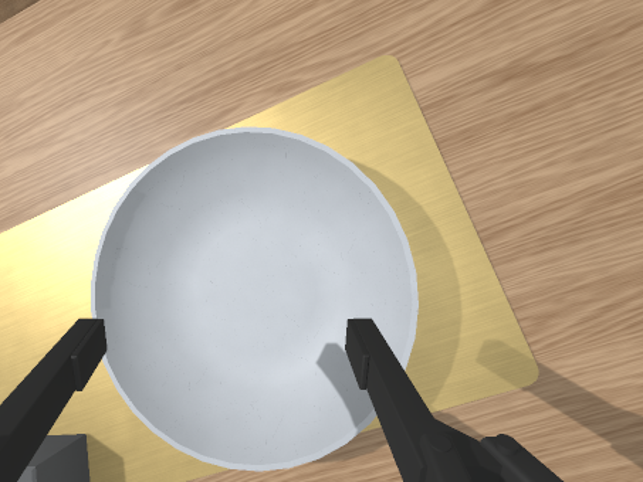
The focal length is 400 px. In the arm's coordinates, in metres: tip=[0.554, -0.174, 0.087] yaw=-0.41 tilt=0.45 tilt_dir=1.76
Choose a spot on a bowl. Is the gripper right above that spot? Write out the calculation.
Bowl: at (250, 296)
Spot straight below the gripper: (279, 303)
Offset right in the image ≈ -0.018 m
Offset up in the image ≈ 0.004 m
Image right, in the arm's axes = (cos(yaw), sin(yaw)) = (cos(-0.41), sin(-0.41)) = (0.917, -0.399)
Image up, in the arm's axes = (-sin(yaw), cos(yaw)) = (0.399, 0.917)
Move = offset right × image right + offset up × image up = -0.018 × (0.917, -0.399) + 0.004 × (0.399, 0.917) = (-0.015, 0.011) m
Target = tip + move = (0.554, -0.174) + (-0.015, 0.011) = (0.539, -0.163) m
Length of the move = √((-0.015)² + 0.011²) = 0.019 m
Lined up (within 0.02 m)? 0.019 < 0.02, so yes
